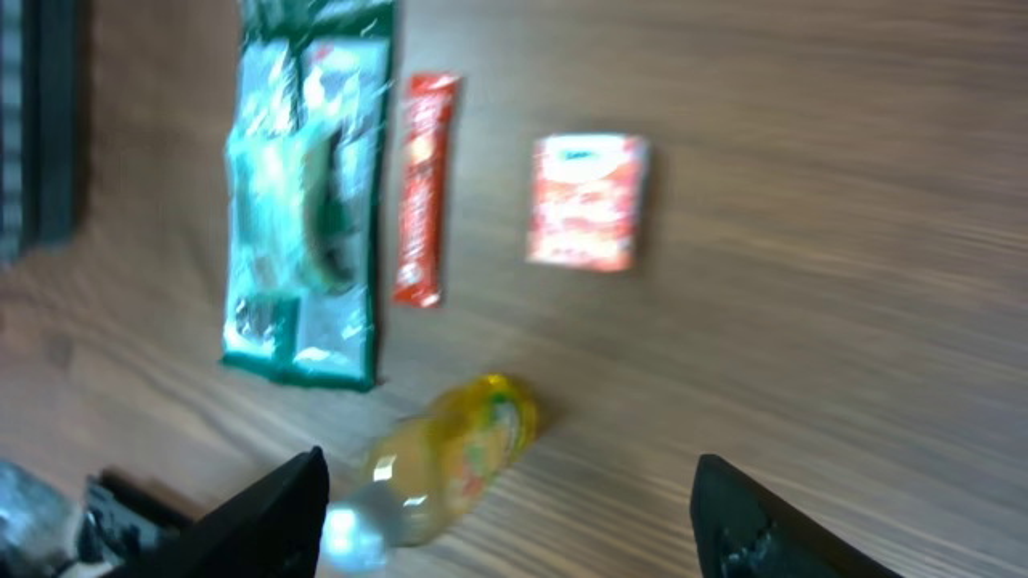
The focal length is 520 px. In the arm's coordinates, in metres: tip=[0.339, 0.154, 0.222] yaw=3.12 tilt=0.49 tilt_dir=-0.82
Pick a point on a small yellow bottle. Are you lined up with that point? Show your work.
Small yellow bottle: at (437, 459)
Going straight down, the gripper lands at: (644, 315)
Error right in the picture ≈ -0.081 m
Error up in the picture ≈ -0.059 m
Picture right, in the arm's axes = (cos(yaw), sin(yaw)) = (cos(3.12), sin(3.12)) = (-1.000, 0.022)
Picture up, in the arm's axes = (-sin(yaw), cos(yaw)) = (-0.022, -1.000)
Move = error right · picture right + error up · picture up = -0.081 · (-1.000, 0.022) + (-0.059) · (-0.022, -1.000) = (0.082, 0.057) m
New position = tip + move = (0.339, 0.154) + (0.082, 0.057) = (0.421, 0.211) m
Length of the move = √(0.082² + 0.057²) = 0.100 m
Lined up (within 0.02 m)? 0.100 ≥ 0.02, so no
